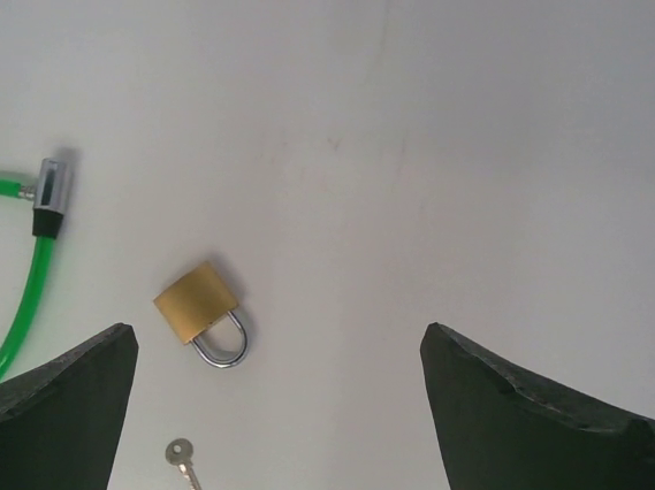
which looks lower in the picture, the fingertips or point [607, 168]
the fingertips
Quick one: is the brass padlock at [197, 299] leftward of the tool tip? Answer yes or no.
yes
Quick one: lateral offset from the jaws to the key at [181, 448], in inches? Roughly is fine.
3 left
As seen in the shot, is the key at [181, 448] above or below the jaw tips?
below
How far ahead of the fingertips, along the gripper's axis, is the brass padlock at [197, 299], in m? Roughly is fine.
0.12
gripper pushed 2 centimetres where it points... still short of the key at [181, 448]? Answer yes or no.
yes
